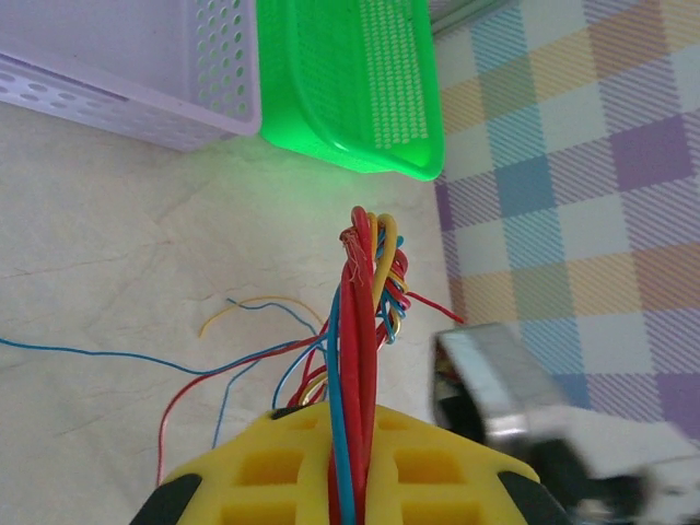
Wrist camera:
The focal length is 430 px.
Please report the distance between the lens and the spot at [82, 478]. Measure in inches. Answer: 10.3 in.
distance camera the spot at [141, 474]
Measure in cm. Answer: 28.9 cm.
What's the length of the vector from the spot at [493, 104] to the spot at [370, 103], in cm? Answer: 29.4 cm.
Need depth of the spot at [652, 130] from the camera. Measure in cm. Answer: 60.2 cm.
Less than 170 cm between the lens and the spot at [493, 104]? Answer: Yep.
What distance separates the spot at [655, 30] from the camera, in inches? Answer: 23.7 in.
